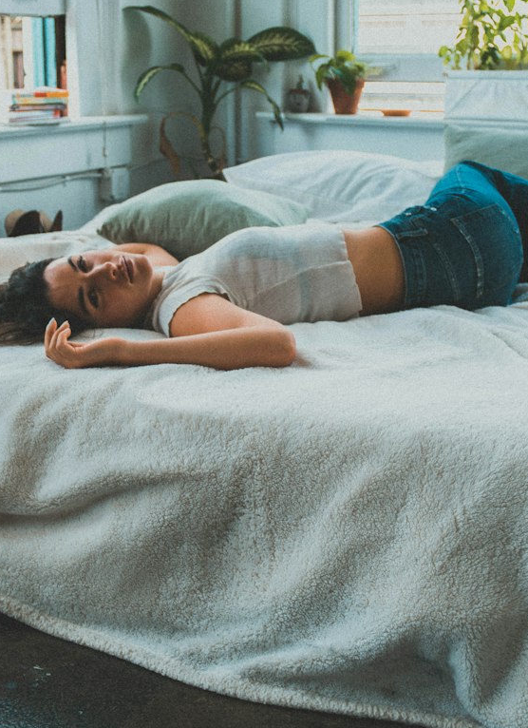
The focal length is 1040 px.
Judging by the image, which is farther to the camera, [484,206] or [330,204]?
[330,204]

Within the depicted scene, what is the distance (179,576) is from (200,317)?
0.49 metres

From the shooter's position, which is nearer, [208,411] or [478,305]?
[208,411]

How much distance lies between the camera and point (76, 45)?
3715 millimetres

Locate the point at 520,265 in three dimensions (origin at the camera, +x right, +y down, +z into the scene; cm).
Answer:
(58, -22, 233)

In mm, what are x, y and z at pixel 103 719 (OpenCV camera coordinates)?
(-232, 507, 1549)

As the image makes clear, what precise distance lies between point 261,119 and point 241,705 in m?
2.96

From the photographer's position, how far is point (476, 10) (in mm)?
3627

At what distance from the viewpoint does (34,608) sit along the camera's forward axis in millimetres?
1782

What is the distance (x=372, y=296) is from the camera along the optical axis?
2237mm

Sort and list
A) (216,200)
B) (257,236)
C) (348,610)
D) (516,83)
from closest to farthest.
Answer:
(348,610)
(257,236)
(216,200)
(516,83)

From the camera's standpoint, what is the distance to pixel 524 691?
1.44m

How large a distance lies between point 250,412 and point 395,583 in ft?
1.09

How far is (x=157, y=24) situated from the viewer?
405 cm

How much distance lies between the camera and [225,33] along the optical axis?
4127 millimetres

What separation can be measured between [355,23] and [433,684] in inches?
122

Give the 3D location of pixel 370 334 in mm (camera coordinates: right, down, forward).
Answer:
(215, -61, 2093)

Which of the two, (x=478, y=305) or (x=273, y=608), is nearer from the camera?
(x=273, y=608)

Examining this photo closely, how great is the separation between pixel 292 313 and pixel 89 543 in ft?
2.22

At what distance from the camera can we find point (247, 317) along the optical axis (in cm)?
190

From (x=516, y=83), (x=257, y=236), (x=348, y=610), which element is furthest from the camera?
(x=516, y=83)

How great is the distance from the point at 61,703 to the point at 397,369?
75 centimetres

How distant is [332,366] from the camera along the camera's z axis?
6.07 feet
